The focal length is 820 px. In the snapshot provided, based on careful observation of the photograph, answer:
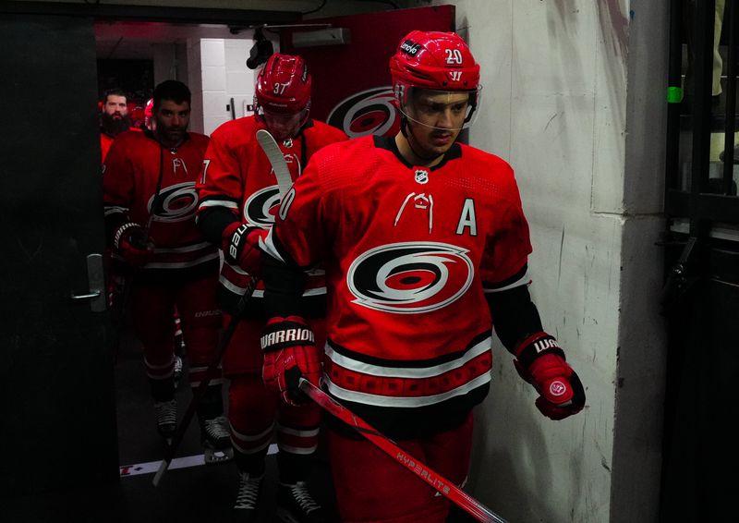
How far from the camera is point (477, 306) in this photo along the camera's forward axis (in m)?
1.98

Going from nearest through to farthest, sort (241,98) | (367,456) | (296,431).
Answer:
(367,456) → (296,431) → (241,98)

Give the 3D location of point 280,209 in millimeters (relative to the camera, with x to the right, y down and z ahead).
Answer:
(-228, -133, 2086)

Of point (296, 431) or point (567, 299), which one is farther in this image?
point (296, 431)

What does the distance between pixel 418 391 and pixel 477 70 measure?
757 millimetres

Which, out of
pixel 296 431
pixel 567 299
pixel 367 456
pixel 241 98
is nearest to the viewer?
pixel 367 456

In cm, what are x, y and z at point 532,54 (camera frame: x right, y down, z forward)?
(50, -63, 248)

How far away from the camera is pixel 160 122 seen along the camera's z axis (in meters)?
3.66

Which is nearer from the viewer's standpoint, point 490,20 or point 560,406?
point 560,406

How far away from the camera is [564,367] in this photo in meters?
1.95

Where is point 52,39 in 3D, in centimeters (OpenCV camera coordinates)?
(-119, -83, 306)

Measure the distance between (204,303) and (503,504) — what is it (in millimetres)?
1609

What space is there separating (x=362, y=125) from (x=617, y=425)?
168 centimetres

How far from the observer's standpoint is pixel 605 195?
84.4 inches

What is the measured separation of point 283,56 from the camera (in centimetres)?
290

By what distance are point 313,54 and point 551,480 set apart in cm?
191

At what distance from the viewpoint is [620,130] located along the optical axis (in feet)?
6.77

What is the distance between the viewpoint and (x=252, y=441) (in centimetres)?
300

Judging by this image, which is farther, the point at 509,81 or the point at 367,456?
the point at 509,81

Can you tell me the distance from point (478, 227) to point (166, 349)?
242 centimetres

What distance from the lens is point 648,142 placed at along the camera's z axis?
2070 millimetres

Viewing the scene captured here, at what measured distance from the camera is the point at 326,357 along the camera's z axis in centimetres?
205

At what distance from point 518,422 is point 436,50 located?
4.54 ft
